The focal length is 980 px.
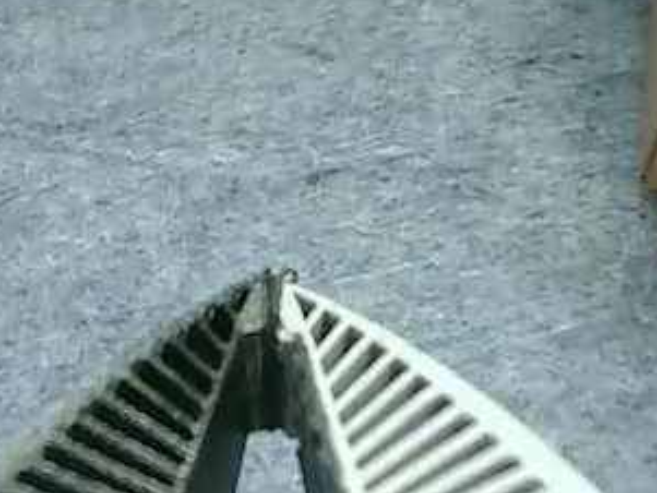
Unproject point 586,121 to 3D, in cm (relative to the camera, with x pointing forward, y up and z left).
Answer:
(22.6, 2.9, -6.0)

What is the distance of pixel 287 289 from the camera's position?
129 mm

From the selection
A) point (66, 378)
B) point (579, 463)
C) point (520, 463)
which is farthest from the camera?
point (66, 378)

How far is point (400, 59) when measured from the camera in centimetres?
24.0

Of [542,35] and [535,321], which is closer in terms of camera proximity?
[535,321]

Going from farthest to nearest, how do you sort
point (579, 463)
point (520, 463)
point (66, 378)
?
point (66, 378) > point (579, 463) > point (520, 463)

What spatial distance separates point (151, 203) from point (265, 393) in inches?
4.54

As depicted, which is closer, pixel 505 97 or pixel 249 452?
pixel 249 452

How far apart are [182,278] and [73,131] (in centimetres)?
5.2

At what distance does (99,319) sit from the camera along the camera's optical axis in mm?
220

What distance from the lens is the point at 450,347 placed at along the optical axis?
20.6 centimetres

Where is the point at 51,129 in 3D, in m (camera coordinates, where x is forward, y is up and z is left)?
(0.244, 0.029, 0.069)

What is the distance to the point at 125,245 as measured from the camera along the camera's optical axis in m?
0.23

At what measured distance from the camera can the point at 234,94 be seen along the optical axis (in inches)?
9.53

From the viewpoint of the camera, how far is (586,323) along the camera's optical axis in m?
0.20

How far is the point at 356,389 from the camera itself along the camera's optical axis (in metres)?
0.11

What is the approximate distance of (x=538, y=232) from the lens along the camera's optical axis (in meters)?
0.22

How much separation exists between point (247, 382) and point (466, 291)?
97 mm

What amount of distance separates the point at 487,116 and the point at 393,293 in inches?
1.96

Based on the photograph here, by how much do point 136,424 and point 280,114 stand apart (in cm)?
14.3

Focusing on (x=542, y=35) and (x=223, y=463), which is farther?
(x=542, y=35)

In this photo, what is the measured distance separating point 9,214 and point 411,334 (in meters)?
0.10

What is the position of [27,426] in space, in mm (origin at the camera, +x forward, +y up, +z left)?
(210, -37, 63)
